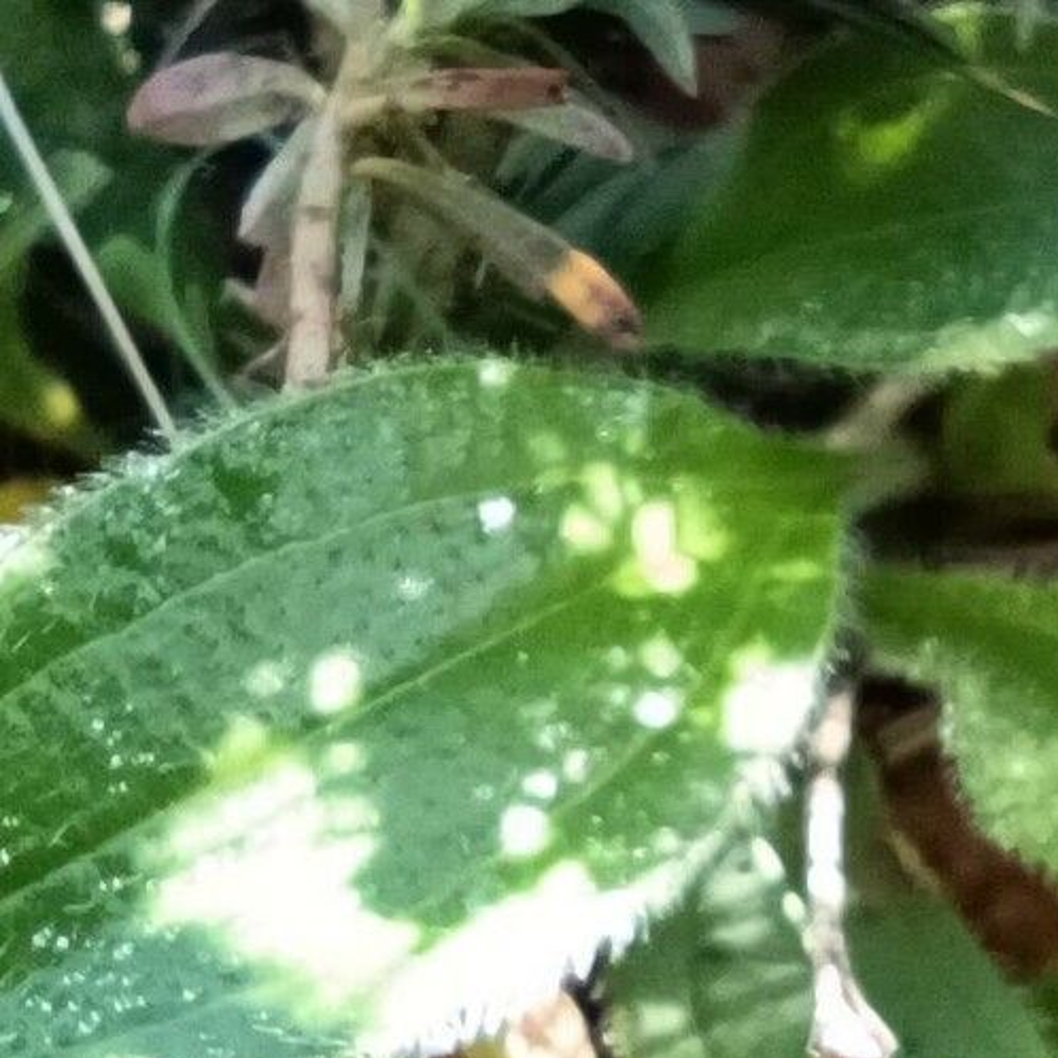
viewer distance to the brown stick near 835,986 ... 21 cm
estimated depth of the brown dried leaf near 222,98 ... 22 cm
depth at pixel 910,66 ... 24 cm
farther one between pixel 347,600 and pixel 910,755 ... pixel 910,755
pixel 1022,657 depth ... 24 cm
